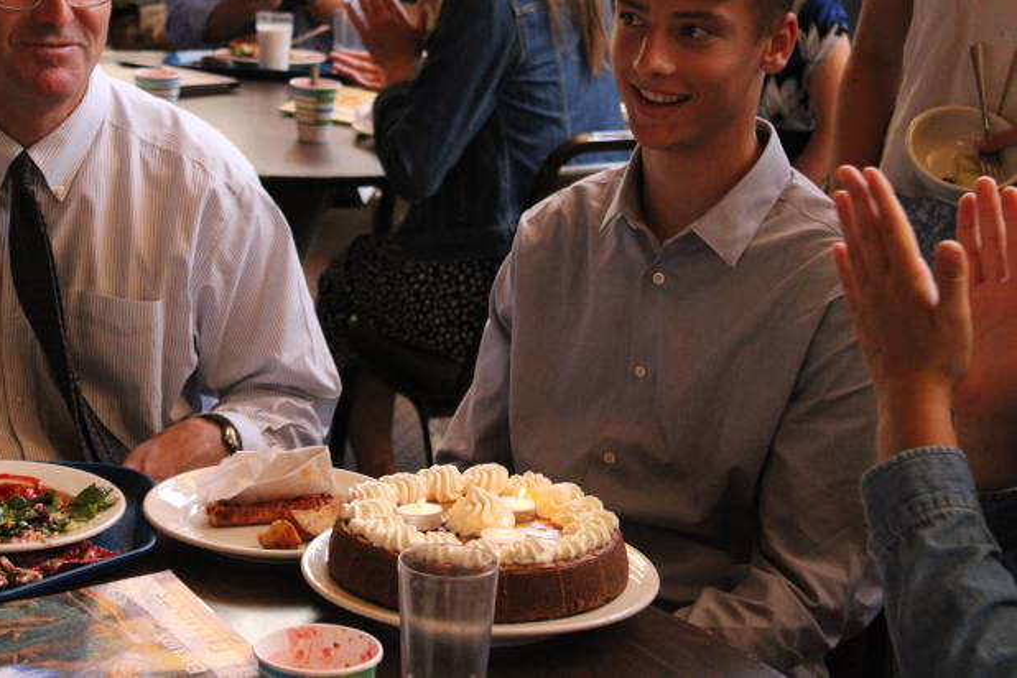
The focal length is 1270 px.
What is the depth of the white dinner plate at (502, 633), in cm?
110.5
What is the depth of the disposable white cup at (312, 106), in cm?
290.6
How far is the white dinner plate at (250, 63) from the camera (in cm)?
389.3
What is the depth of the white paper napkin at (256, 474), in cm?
132.4
